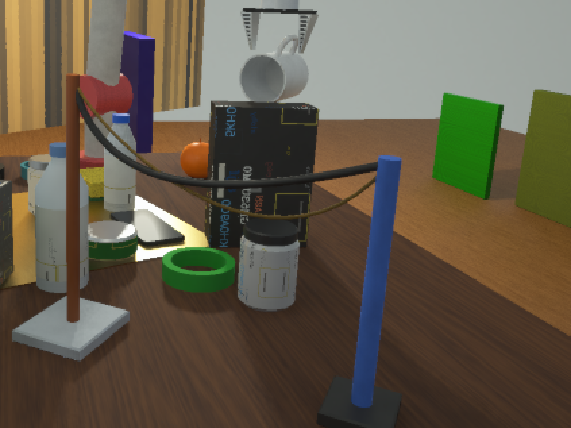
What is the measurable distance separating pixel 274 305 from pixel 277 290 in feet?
0.064

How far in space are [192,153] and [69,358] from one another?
722 millimetres

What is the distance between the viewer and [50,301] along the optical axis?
0.771 metres

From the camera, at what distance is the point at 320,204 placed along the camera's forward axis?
1259 millimetres

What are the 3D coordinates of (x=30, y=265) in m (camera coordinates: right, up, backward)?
(-0.350, -0.073, -0.859)

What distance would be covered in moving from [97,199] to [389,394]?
0.698 m

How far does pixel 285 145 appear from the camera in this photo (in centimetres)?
97.0

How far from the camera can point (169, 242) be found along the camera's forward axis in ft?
3.227

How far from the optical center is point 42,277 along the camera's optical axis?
78.8cm

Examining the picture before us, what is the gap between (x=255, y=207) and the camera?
0.990 m

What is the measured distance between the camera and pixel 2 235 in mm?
782

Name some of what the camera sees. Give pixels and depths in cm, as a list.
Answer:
- phone (149, 227): 102.2 cm
- bottle (118, 172): 108.2 cm
- mug (269, 74): 112.1 cm

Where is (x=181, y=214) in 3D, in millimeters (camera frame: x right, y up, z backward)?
(-183, -1, -1133)

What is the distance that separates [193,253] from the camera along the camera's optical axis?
915mm
